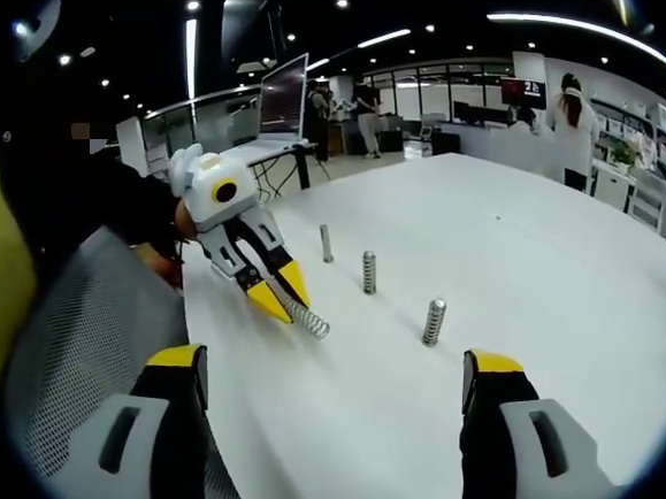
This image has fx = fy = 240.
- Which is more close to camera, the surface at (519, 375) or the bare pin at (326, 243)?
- The surface at (519, 375)
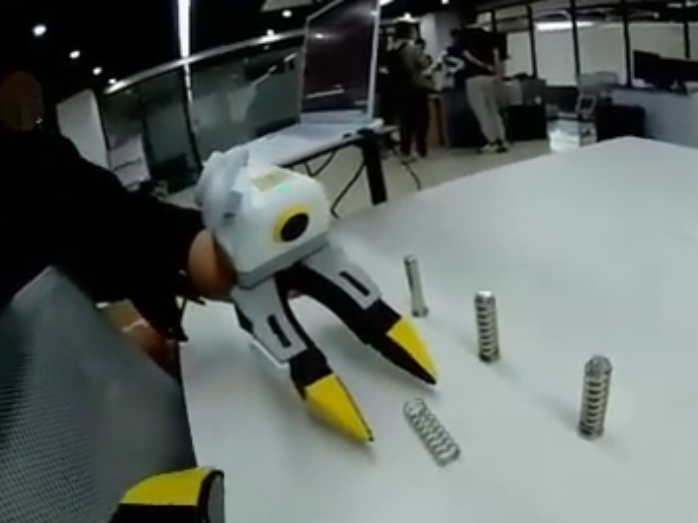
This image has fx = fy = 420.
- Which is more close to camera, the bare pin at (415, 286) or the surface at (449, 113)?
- The bare pin at (415, 286)
